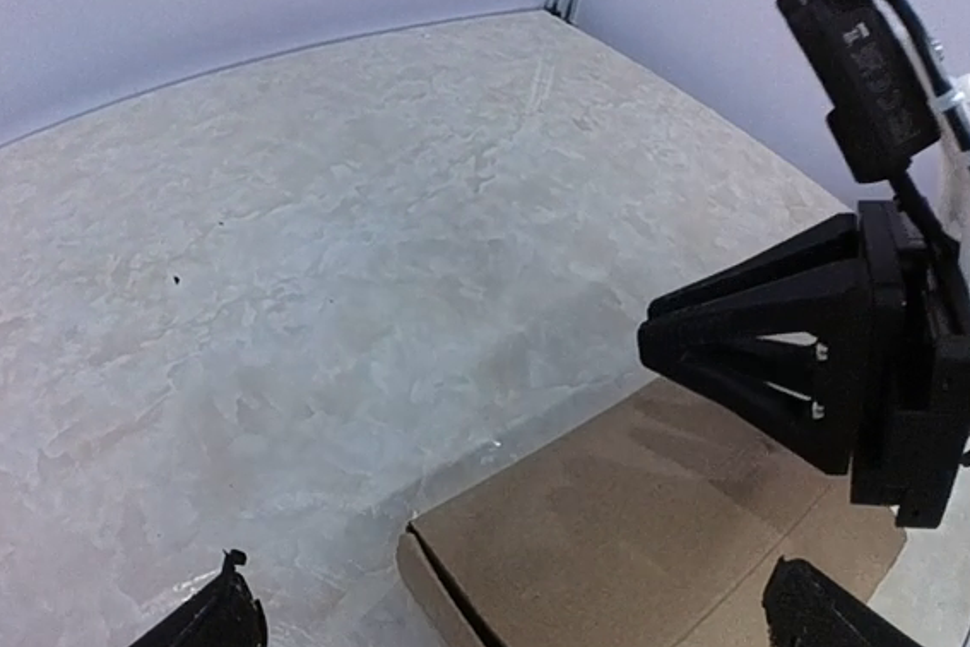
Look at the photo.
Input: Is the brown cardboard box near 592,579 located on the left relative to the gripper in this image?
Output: No
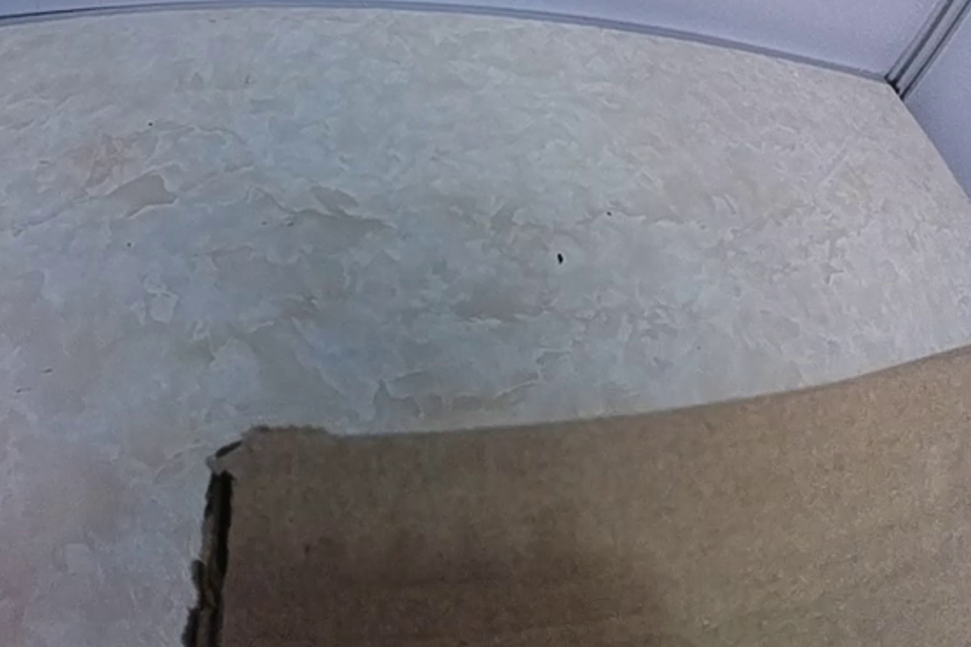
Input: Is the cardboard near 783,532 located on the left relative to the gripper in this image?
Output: No
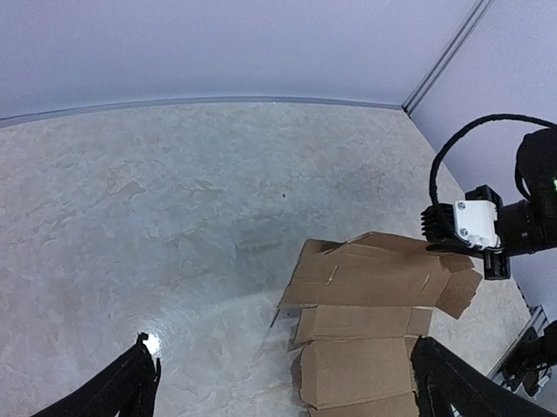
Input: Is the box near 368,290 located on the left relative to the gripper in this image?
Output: No
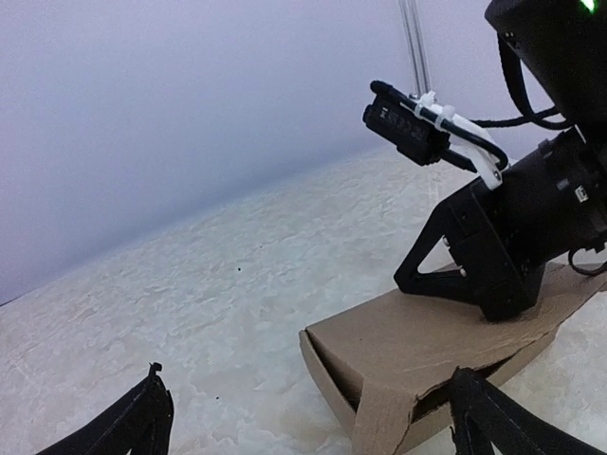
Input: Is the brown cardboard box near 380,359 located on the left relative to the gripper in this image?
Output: No
